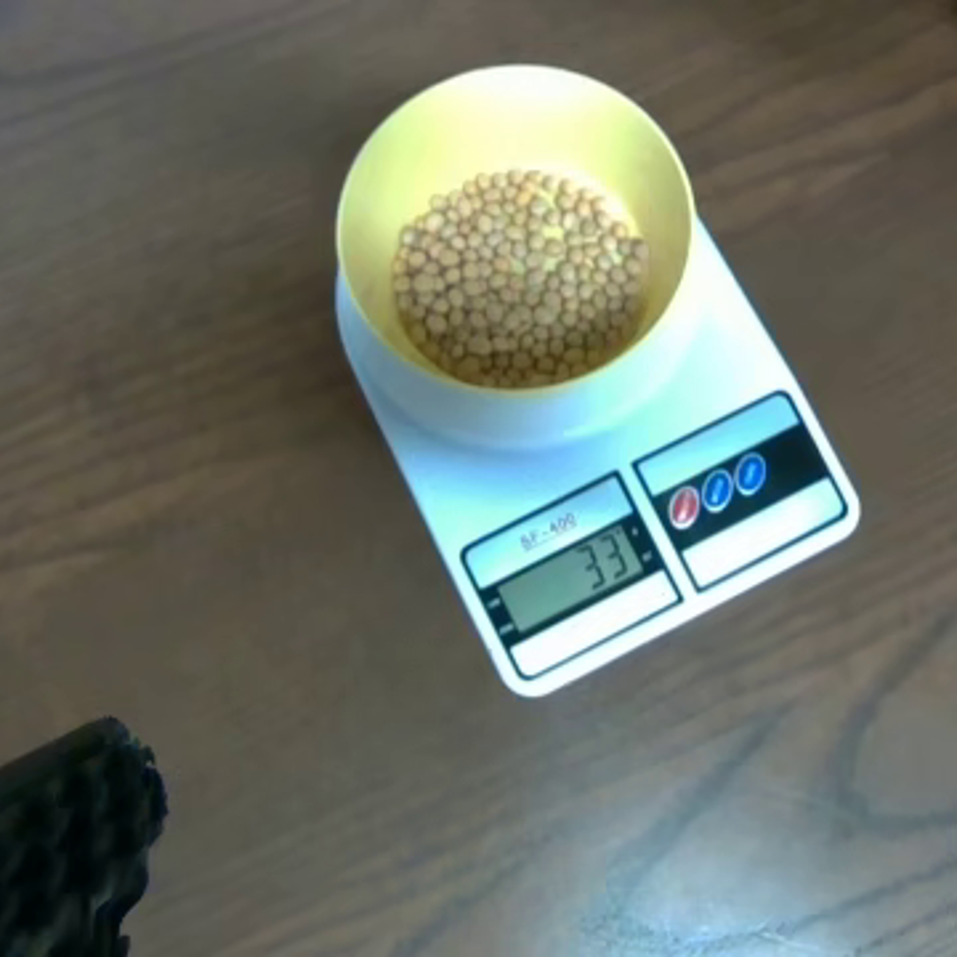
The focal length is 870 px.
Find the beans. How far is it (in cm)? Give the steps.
Pixel: (519, 267)
Edge pixels: (389, 277), (644, 277)
Size in the image = 644 − 389 = 255 px
Physical size ≈ 9.4 cm
Depth = focal length × physical size ÷ size in the image = 870 × 9.4 ÷ 255 = 32.1 cm
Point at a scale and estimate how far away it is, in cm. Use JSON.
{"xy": [431, 493], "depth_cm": 32.4}
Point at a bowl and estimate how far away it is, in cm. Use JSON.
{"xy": [519, 402], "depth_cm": 27.8}
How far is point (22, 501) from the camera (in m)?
0.349
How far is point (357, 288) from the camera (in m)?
0.286
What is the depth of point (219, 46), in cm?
40.0
